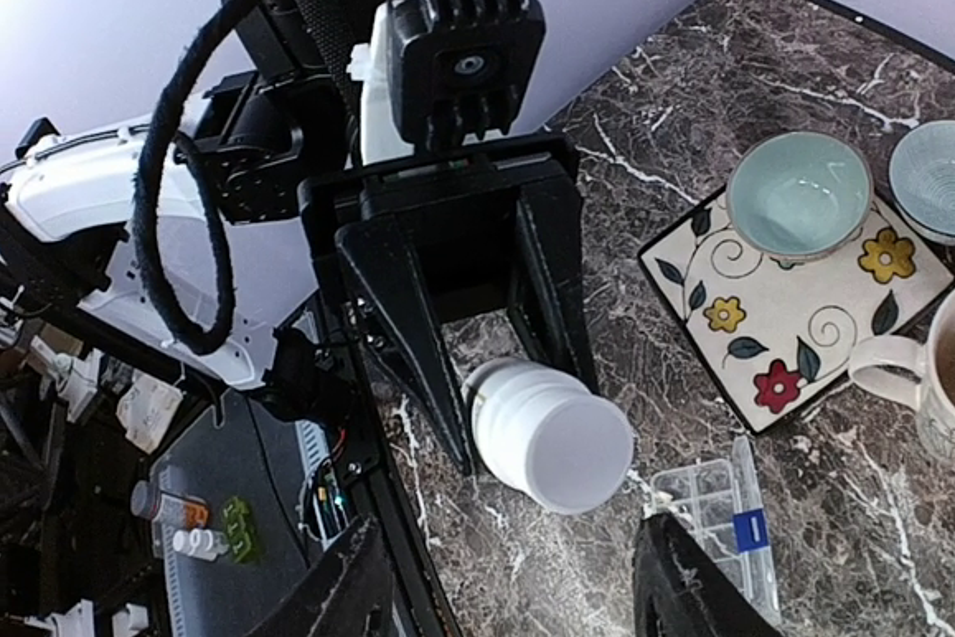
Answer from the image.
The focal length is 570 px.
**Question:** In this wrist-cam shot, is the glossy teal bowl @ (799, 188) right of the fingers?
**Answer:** Yes.

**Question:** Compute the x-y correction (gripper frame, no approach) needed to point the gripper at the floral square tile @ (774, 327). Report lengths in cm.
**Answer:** Right: 21.0 cm, down: 14.6 cm.

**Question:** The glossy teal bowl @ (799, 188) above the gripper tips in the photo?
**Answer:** Yes.

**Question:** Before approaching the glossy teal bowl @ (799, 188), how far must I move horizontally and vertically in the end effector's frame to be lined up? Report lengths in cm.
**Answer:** Right: 24.0 cm, down: 4.8 cm.

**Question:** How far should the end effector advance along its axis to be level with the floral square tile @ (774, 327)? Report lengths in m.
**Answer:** 0.292 m.

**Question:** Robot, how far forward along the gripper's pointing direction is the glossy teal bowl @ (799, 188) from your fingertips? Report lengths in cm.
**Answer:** 35.1 cm.

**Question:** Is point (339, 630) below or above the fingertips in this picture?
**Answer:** Below.

